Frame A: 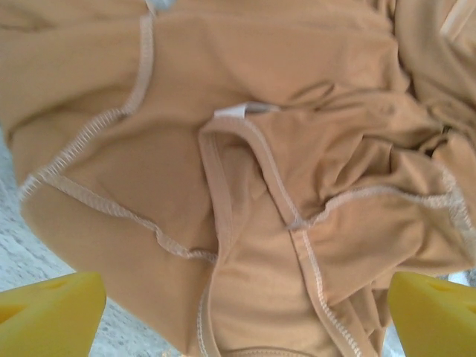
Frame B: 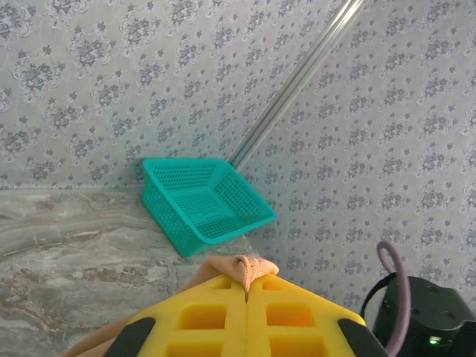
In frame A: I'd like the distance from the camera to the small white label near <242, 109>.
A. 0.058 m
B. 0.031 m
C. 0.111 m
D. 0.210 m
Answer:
D
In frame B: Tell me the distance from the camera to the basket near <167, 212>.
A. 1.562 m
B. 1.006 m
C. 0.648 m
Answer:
C
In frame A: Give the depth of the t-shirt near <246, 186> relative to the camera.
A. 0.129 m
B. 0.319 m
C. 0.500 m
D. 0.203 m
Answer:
D
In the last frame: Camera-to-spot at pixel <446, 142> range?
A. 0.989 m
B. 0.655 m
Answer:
B
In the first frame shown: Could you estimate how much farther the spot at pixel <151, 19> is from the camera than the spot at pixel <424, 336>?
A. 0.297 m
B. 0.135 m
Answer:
B
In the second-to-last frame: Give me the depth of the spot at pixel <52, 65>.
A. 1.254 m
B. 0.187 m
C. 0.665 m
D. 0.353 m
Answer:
B
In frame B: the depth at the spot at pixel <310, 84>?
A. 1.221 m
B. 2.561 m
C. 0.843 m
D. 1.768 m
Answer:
C
